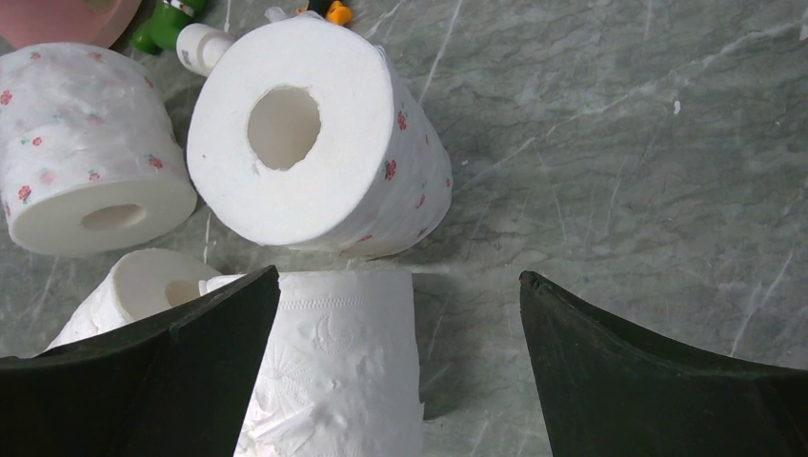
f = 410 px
Input: If you stood in front of the camera, facing it, which way, left or right, would you turn your head to look straight at the plain roll near (150, 283)?
Output: right
Input: Scanning upward from the bottom edge of the image, which of the rose-dotted paper towel roll near (96, 190) or the plain roll near (150, 283) do you hit first?
Output: the plain roll
Input: Without any mirroring error, which side of the gripper does the plain roll near (150, 283) show up on in the camera image, left or right?
Output: left
Input: Imagine arms parked at each side of the frame. Which arm, left or right, would need to stretch less to reach the rose-dotted paper towel roll near (96, 190)?
Output: left
